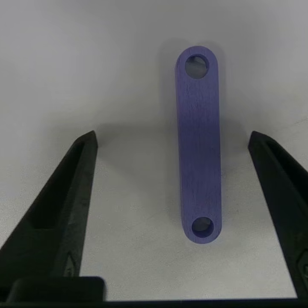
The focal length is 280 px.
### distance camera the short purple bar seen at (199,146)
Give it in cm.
around 11.9 cm

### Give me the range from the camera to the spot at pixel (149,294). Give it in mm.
around 140 mm

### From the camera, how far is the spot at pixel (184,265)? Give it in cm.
around 13.7 cm

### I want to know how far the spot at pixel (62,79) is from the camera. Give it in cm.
around 12.4 cm

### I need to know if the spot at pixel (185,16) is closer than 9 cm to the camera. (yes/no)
no

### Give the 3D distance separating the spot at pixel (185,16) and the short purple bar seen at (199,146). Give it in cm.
around 5.7 cm

